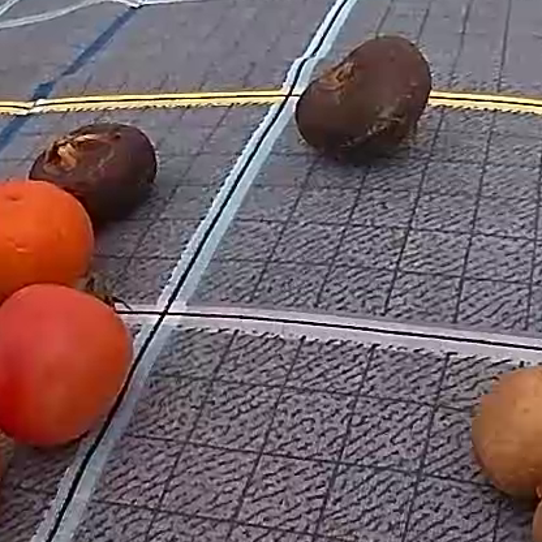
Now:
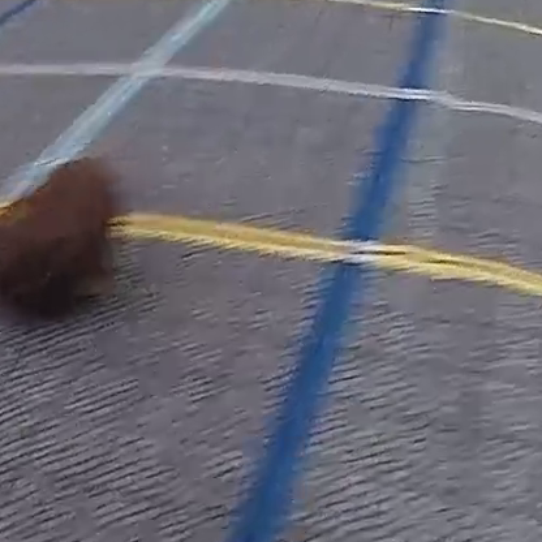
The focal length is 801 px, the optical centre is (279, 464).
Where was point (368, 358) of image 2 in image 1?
out of view
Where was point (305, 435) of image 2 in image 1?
out of view
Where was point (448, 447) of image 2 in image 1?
out of view
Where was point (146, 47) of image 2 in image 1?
out of view
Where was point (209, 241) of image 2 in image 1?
[484, 107]
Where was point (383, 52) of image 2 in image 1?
out of view
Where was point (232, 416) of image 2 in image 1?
out of view
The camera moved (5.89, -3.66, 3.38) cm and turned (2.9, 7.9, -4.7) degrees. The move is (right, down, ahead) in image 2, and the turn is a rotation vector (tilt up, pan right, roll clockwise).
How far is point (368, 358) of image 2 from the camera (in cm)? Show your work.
Same point in image 1: out of view, so can't triangulate
Estimated depth ~ 17.7 cm
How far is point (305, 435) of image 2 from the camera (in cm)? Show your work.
Same point in image 1: out of view, so can't triangulate
Estimated depth ~ 16.2 cm
